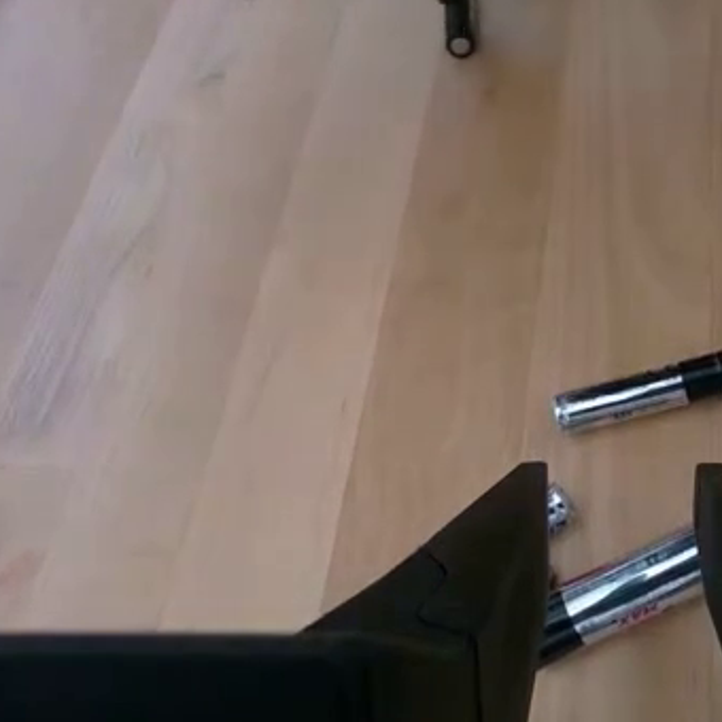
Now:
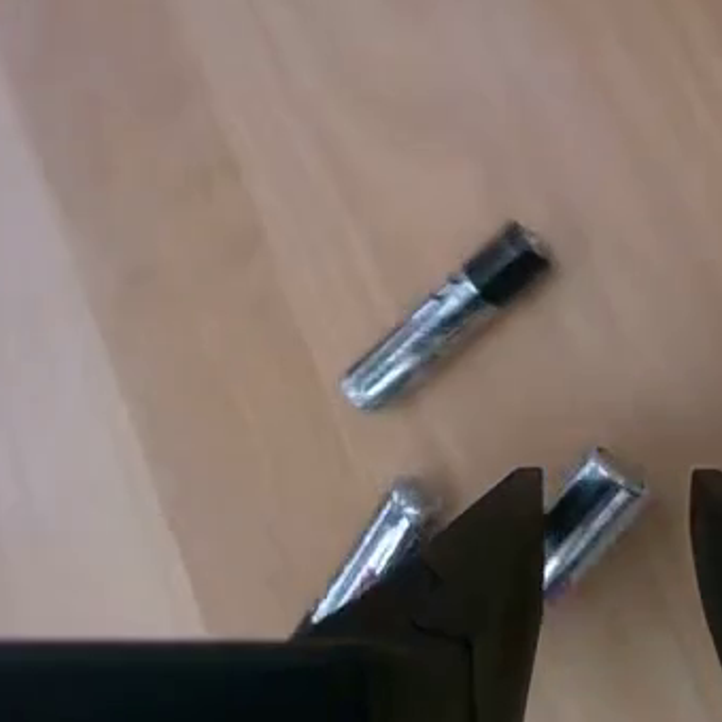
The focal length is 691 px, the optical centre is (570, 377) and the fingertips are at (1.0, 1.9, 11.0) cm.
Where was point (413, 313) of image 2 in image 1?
[628, 376]
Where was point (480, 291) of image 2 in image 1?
[685, 383]
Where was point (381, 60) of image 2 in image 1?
[677, 223]
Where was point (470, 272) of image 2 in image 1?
[682, 368]
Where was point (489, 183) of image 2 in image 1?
[717, 323]
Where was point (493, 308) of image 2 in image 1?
[687, 400]
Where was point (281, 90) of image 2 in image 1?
[601, 214]
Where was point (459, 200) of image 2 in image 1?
[689, 325]
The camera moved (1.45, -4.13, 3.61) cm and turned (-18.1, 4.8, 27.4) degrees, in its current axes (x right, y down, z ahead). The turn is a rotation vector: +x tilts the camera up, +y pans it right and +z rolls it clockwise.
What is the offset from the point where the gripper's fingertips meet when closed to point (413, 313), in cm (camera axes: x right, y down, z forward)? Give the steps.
Match in image 1: (628, 376)
Lens distortion: small
Corrected for the turn = (628, 376) rotated by (18.1, -4.8, -27.4) degrees = (512, 144)
Disparity in y = 144 - 313 = -169 px
Pixels from centre = 144 - 377 = -233 px
Depth = (focal length · move down - pixels from centre · move ahead) / disparity = (691 · (-4.13) - (-233) · 3.61) / (-169) = (-2853.83 - (-841.13)) / (-169) = -2012.7 / (-169) = 11.9 cm
Right of the camera = (x - centre x) · depth / focal length = (413 - 570) · 11.9 / 691 = -2.7 cm
Down from the camera = (y - centre y) · depth / focal length = (313 - 377) · 11.9 / 691 = -1.1 cm
From the fingertips = (right, down, depth) - fingertips = (-2.7, -1.1, 11.9) - (1.0, 1.9, 11.0) = (-3.7, -3.0, 0.9) cm
Would closing now pinch that exact spot? no
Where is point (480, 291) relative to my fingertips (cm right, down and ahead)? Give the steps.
Match in image 1: (685, 383)
Lens distortion: small
Corrected for the turn = (685, 383) rotated by (18.1, -4.8, -27.4) degrees = (569, 124)
Disparity in y = 124 - 291 = -167 px
Pixels from centre = 124 - 377 = -253 px
Depth = (focal length · move down - pixels from centre · move ahead) / disparity = (691 · (-4.13) - (-253) · 3.61) / (-167) = (-2853.83 - (-913.33)) / (-167) = -1940.5 / (-167) = 11.6 cm
Right of the camera = (x - centre x) · depth / focal length = (480 - 570) · 11.6 / 691 = -1.5 cm
Down from the camera = (y - centre y) · depth / focal length = (291 - 377) · 11.6 / 691 = -1.4 cm
From the fingertips = (right, down, depth) - fingertips = (-1.5, -1.4, 11.6) - (1.0, 1.9, 11.0) = (-2.5, -3.3, 0.6) cm
Would closing now pinch that exact spot? no
